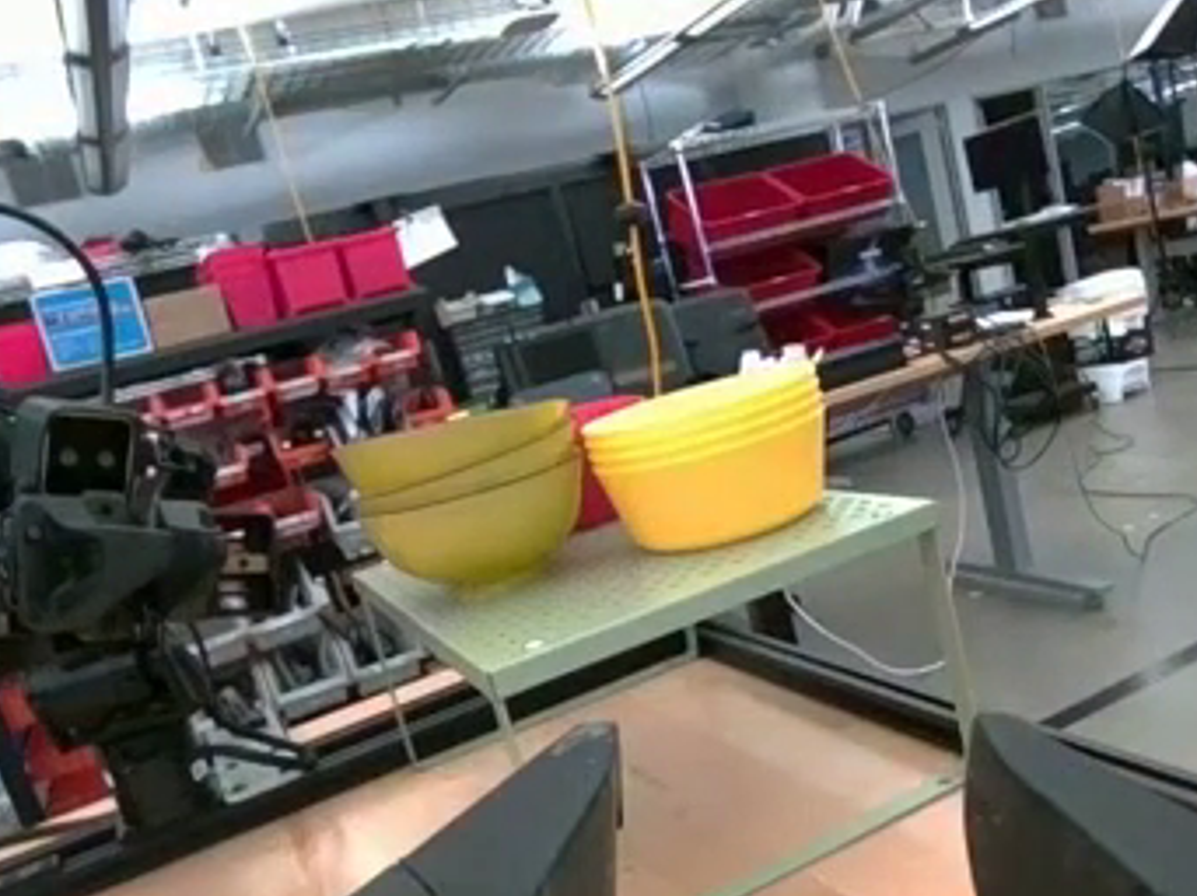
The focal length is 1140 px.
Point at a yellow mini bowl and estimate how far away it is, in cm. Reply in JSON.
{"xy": [705, 498], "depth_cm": 48.1}
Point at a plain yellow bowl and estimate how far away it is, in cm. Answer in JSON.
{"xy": [477, 540], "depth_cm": 52.7}
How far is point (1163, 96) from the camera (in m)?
5.223
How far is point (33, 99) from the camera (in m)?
4.195
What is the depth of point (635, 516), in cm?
51.7
